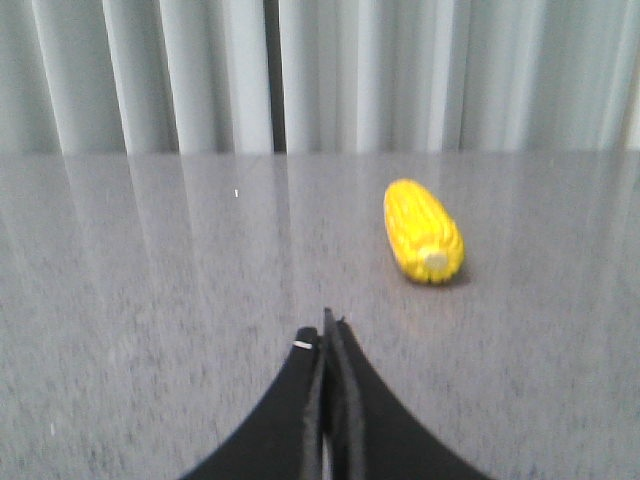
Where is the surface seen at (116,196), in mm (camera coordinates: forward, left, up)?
(591, 239, 38)

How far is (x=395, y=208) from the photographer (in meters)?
0.420

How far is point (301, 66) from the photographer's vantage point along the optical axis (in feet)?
2.399

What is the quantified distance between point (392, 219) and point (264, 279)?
11.6 centimetres

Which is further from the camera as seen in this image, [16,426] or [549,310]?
[549,310]

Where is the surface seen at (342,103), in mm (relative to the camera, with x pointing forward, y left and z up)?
(744, -39, 189)

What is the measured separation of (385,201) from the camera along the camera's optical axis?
466 mm

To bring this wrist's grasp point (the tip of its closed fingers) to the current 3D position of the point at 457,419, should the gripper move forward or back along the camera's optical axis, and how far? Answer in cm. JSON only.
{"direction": "forward", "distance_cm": 13.0}

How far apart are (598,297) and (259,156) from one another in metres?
0.526

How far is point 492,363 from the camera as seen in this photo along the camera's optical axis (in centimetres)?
28.6

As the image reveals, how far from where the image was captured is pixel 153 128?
0.799m

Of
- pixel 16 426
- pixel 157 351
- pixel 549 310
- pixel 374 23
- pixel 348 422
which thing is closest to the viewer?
pixel 348 422

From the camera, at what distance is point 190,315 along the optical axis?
34.1 cm

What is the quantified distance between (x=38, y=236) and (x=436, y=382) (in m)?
0.399

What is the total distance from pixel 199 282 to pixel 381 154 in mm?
444

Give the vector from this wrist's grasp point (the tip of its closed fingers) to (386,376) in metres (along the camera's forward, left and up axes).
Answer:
(0.161, -0.036, -0.051)

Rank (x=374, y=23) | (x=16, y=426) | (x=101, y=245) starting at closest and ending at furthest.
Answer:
(x=16, y=426), (x=101, y=245), (x=374, y=23)

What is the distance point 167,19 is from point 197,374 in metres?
0.604

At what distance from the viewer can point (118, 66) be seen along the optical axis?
0.744 m

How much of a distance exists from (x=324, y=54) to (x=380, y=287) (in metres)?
0.470

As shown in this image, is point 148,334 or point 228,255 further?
point 228,255

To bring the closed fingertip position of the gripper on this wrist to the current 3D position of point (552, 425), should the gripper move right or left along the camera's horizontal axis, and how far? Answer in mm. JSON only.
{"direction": "right", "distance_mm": 112}

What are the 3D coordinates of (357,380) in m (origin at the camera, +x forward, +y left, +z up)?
(0.087, -0.007, -0.027)

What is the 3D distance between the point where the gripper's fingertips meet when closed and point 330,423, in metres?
0.024

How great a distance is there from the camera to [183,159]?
75.9 cm

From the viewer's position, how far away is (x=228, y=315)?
340mm

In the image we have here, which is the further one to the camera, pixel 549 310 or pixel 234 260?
pixel 234 260
